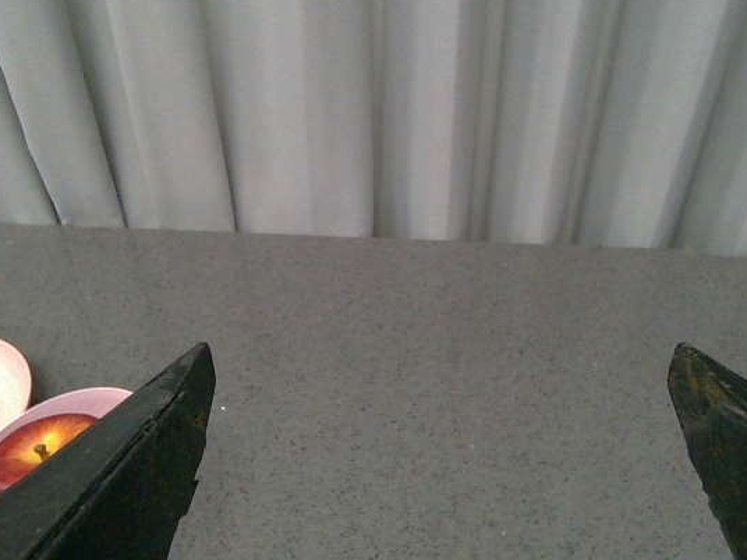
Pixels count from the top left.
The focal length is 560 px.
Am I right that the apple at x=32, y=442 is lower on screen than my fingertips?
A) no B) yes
B
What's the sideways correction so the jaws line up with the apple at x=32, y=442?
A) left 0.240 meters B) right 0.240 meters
A
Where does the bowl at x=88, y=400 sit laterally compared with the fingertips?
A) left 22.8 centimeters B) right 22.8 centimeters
A
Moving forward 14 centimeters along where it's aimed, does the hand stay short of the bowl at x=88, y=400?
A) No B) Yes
B
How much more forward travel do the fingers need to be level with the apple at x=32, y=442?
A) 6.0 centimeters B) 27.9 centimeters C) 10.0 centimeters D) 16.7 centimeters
D
